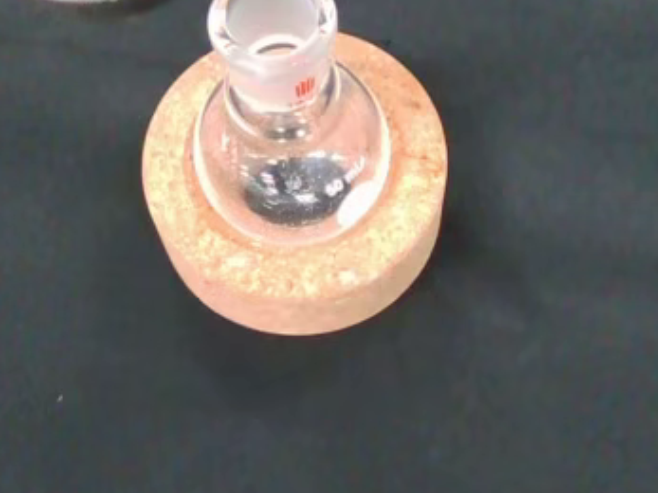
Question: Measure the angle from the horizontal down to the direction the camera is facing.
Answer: approx. 66 degrees

